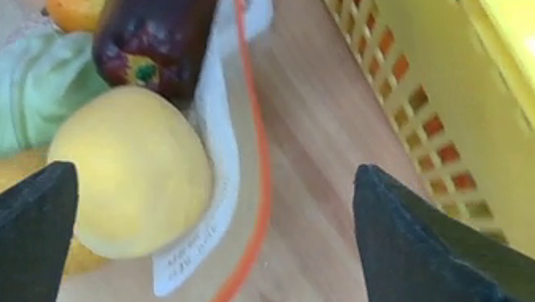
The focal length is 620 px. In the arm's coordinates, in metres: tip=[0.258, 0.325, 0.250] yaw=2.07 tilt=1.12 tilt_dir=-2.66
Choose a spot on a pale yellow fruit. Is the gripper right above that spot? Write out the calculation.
Pale yellow fruit: at (140, 159)
Spot straight below the gripper: (215, 209)
Offset right in the image ≈ -0.027 m
Offset up in the image ≈ 0.016 m
Image right, in the arm's axes = (cos(yaw), sin(yaw)) = (cos(2.07), sin(2.07)) = (-0.479, 0.878)
Image up, in the arm's axes = (-sin(yaw), cos(yaw)) = (-0.878, -0.479)
Move = offset right · image right + offset up · image up = -0.027 · (-0.479, 0.878) + 0.016 · (-0.878, -0.479) = (-0.001, -0.031) m
New position = tip + move = (0.258, 0.325) + (-0.001, -0.031) = (0.257, 0.294) m
Length of the move = √((-0.001)² + (-0.031)²) = 0.031 m
Lined up (within 0.02 m)? 0.031 ≥ 0.02, so no
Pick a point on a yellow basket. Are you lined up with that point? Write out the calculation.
Yellow basket: at (521, 154)
Spot straight below the gripper: (215, 209)
Offset right in the image ≈ 0.106 m
Offset up in the image ≈ 0.016 m
Image right, in the arm's axes = (cos(yaw), sin(yaw)) = (cos(2.07), sin(2.07)) = (-0.479, 0.878)
Image up, in the arm's axes = (-sin(yaw), cos(yaw)) = (-0.878, -0.479)
Move = offset right · image right + offset up · image up = 0.106 · (-0.479, 0.878) + 0.016 · (-0.878, -0.479) = (-0.065, 0.085) m
New position = tip + move = (0.258, 0.325) + (-0.065, 0.085) = (0.193, 0.410) m
Length of the move = √((-0.065)² + 0.085²) = 0.107 m
Lined up (within 0.02 m)? 0.107 ≥ 0.02, so no
